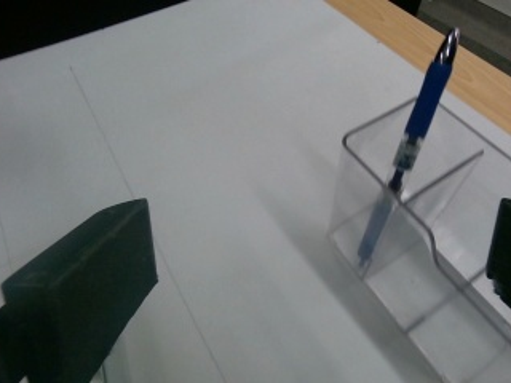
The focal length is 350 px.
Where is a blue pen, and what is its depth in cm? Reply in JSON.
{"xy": [438, 74], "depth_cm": 17.0}
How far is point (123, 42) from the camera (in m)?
0.386
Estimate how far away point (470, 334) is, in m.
0.214
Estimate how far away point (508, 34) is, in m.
1.468
